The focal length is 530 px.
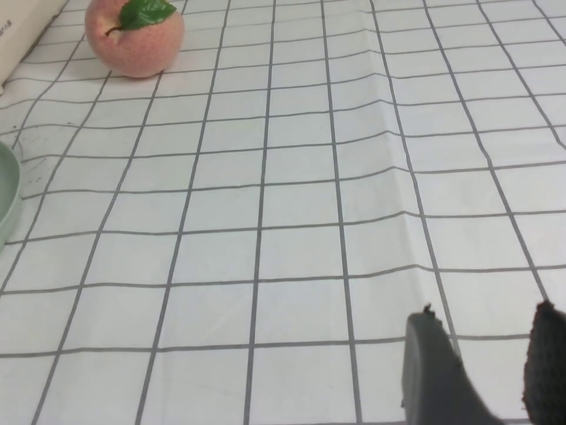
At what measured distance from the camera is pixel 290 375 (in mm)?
232

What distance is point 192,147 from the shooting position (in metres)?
0.385

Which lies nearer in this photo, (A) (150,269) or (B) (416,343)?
(B) (416,343)

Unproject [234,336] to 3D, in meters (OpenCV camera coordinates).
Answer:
(-0.023, 0.059, 0.253)

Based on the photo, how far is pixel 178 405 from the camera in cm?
23.1

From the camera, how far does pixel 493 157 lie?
1.104ft

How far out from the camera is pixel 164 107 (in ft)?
1.440

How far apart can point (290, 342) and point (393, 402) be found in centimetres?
5.2

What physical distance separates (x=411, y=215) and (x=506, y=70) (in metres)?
0.175

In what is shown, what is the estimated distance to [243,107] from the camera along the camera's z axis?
416mm

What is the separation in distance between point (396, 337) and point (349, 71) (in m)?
0.251

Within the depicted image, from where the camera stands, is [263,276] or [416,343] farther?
[263,276]

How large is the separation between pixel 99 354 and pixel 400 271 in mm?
155

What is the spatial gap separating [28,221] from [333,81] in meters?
0.244

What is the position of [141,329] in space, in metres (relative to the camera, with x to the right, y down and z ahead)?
(-0.071, 0.059, 0.267)

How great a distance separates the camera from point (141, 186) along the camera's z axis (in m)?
0.361

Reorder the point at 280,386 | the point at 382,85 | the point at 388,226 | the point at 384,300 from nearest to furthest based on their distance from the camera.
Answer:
the point at 280,386, the point at 384,300, the point at 388,226, the point at 382,85

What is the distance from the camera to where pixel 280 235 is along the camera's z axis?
11.82 inches

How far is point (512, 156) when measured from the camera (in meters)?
0.335

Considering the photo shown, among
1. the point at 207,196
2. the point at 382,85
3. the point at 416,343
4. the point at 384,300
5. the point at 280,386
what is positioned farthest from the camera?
the point at 382,85

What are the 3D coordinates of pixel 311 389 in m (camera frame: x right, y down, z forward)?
(0.012, 0.075, 0.225)

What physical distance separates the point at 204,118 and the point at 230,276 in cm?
17.1

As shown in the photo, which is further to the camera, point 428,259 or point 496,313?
point 428,259
